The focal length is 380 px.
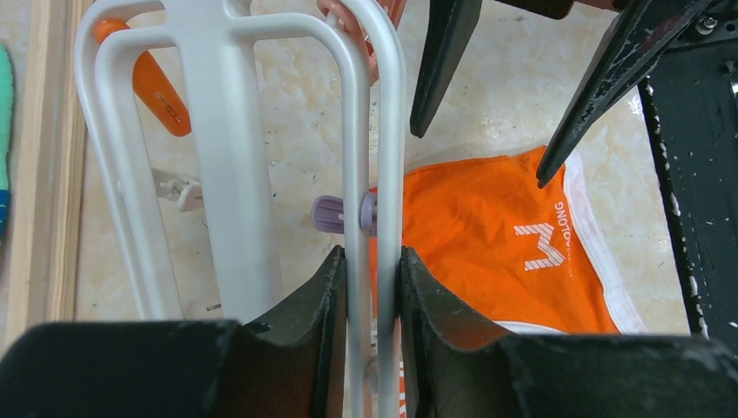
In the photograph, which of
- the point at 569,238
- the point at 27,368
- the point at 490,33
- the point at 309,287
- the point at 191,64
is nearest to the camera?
the point at 27,368

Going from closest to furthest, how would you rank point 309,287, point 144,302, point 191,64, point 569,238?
1. point 309,287
2. point 191,64
3. point 144,302
4. point 569,238

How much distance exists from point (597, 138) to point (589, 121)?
20.2 centimetres

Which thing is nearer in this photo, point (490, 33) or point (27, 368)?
point (27, 368)

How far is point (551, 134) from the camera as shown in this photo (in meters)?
0.302

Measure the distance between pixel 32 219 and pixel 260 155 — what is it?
23.5cm

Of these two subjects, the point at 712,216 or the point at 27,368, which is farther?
the point at 712,216

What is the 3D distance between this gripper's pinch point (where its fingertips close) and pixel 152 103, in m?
0.130

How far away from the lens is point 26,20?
0.319m

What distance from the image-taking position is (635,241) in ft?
0.961

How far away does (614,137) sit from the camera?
30.1 centimetres

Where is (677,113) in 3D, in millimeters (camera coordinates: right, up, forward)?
(244, 77, 300)

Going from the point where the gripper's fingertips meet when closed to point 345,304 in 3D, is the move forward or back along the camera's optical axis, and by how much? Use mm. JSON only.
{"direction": "back", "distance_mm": 27}

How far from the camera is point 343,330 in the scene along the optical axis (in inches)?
4.50

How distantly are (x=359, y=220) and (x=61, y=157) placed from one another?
289 mm

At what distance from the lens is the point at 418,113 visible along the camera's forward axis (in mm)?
153

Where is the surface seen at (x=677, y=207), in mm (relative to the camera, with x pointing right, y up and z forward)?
(239, 1, 294)

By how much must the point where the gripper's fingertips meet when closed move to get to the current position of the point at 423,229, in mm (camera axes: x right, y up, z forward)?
(37, 3, 141)

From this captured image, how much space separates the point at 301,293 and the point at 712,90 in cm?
37.2

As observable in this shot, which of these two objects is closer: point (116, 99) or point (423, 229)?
point (116, 99)

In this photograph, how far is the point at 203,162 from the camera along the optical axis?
0.137 metres

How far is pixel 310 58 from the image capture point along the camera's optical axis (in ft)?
1.021

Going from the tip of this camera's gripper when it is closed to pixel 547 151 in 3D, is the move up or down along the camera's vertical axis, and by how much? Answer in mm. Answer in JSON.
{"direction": "up", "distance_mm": 41}

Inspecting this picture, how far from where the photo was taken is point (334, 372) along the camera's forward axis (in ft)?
0.306

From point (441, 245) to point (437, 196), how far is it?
37 millimetres

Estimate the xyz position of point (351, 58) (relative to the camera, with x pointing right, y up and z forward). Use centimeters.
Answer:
(-0.7, 4.6, 11.4)

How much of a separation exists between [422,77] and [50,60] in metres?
0.294
